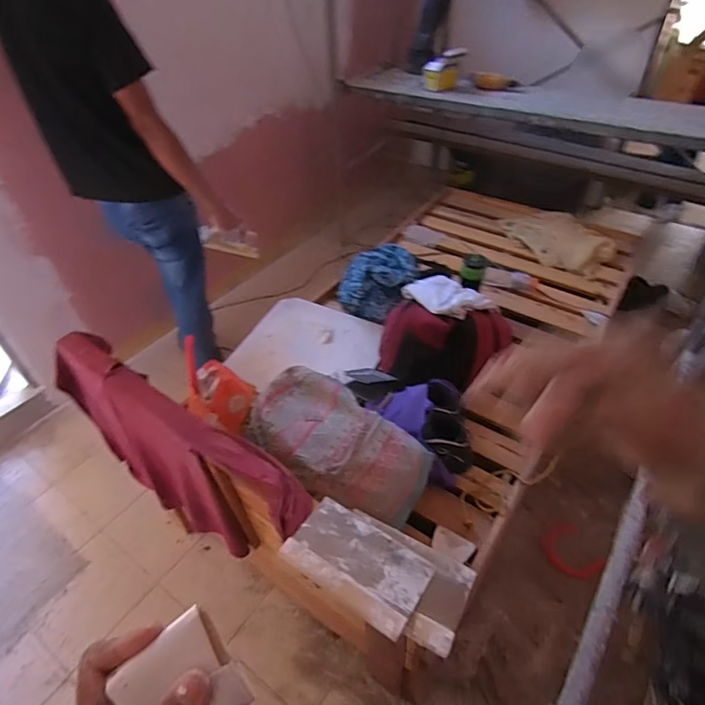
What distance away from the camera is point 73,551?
5.433 feet

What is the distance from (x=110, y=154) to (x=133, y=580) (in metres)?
1.412

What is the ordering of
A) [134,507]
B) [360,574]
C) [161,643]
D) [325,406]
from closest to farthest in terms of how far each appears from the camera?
[161,643] < [360,574] < [325,406] < [134,507]

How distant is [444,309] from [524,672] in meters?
1.076

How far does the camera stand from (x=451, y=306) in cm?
138.4

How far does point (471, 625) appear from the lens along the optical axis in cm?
136.7

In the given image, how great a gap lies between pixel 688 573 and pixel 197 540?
1682 millimetres

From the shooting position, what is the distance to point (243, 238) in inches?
65.43

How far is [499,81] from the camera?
8.108 ft

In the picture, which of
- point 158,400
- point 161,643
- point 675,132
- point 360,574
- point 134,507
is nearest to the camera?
point 161,643

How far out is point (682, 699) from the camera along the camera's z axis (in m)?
0.299

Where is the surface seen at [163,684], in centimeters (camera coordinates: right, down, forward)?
(-11.5, 20.2, 29.0)

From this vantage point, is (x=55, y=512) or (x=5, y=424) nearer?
(x=55, y=512)

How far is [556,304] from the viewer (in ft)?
6.302

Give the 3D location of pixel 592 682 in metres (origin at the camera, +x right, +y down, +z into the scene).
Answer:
(0.454, 0.624, 0.902)

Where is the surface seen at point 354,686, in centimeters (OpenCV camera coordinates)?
(0.5, 94.0, 134.3)

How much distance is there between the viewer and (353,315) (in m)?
1.809

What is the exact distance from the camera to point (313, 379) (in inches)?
47.24

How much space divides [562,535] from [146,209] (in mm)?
1740

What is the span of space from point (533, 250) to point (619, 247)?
0.368 meters

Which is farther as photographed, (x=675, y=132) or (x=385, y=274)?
(x=675, y=132)

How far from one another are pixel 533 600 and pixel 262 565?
2.820 feet

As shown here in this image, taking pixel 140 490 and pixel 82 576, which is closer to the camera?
pixel 82 576
